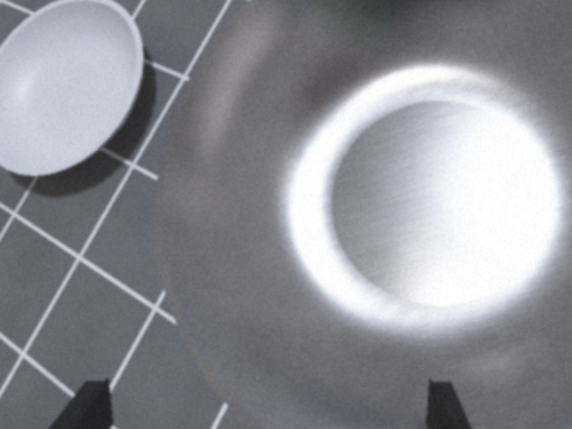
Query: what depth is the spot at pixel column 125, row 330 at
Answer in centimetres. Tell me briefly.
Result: Around 21.4 cm.
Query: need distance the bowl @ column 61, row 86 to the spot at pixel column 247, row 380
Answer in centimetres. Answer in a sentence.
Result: The distance is about 18.4 cm.
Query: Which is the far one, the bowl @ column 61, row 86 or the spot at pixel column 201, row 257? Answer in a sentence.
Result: The bowl @ column 61, row 86, it's more distant.
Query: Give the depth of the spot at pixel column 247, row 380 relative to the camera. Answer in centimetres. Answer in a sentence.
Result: It's roughly 15.4 cm from the lens.
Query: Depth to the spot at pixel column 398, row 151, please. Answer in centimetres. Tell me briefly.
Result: Depth: 18.6 cm.
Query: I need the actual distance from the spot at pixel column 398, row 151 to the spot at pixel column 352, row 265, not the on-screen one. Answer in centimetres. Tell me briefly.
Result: Estimated: 4.7 cm.
